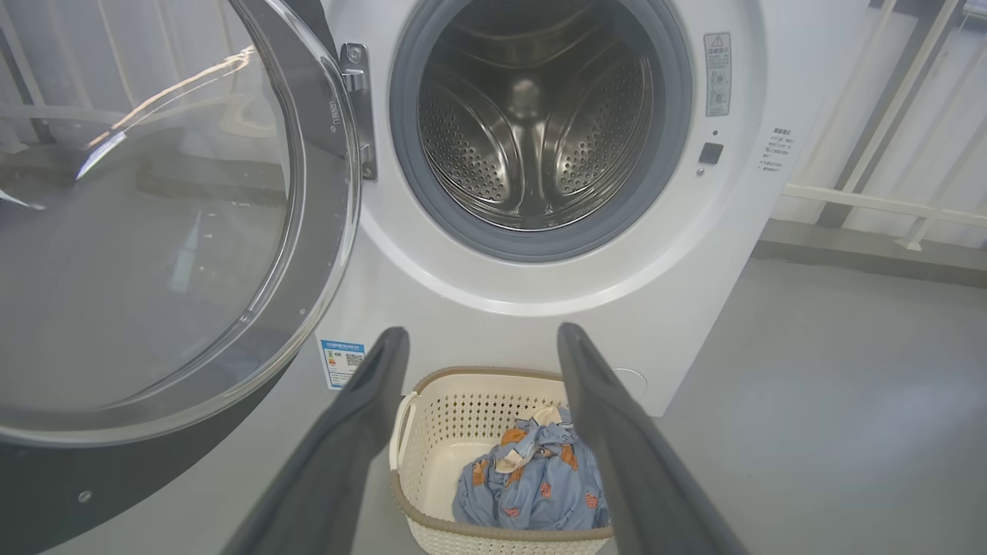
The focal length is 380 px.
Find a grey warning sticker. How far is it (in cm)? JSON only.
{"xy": [718, 39], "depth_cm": 36.5}
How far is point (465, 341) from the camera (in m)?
0.55
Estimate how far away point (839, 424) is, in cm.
67.7
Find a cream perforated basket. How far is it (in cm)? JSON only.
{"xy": [464, 403], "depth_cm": 56.4}
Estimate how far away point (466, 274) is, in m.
0.52
